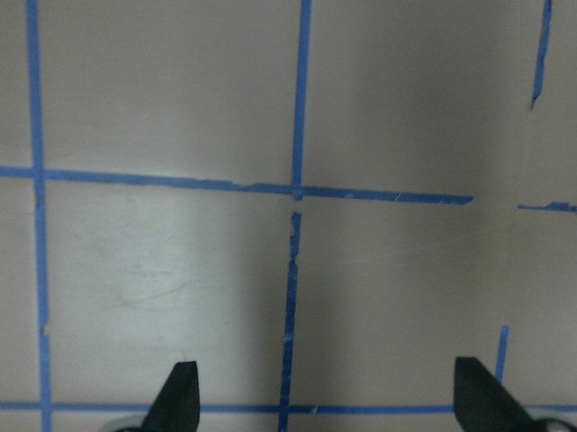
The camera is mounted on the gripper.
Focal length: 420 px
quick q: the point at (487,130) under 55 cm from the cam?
Yes.
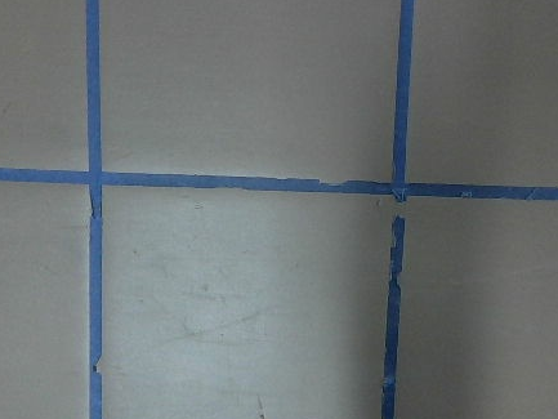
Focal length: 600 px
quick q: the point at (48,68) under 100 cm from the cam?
Yes.
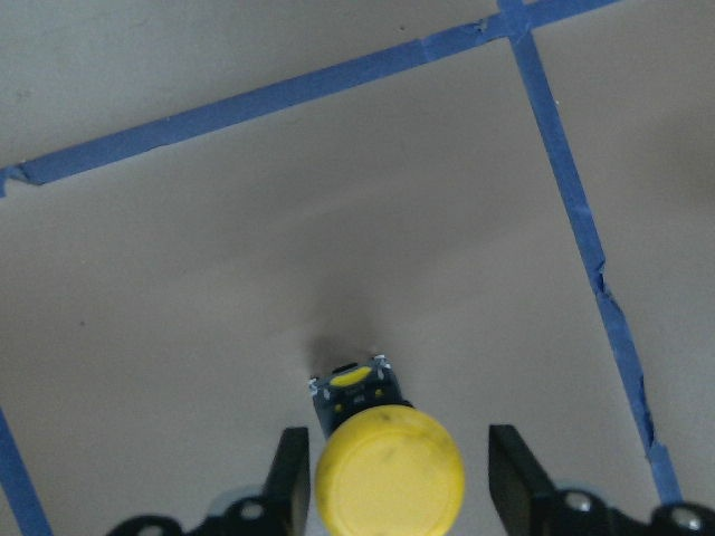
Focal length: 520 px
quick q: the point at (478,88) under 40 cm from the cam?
Yes.
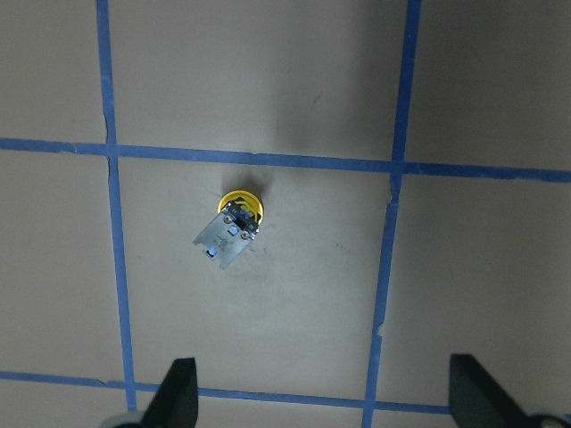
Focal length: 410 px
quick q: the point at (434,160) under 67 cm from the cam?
Yes.
